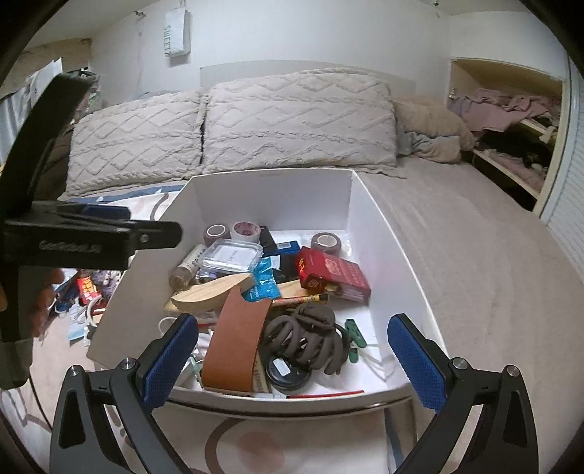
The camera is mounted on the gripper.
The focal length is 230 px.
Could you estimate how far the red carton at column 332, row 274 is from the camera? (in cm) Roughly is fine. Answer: It's roughly 25 centimeters from the lens.
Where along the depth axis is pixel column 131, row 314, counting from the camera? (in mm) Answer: 170 millimeters from the camera.
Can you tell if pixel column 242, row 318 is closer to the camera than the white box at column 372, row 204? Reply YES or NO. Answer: YES.
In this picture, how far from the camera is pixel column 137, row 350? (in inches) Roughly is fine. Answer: Roughly 7 inches.
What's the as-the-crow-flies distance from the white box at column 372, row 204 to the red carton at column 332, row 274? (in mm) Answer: It comes to 95 millimeters.
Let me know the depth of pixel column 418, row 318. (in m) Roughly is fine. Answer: Roughly 0.15 meters from the viewpoint.
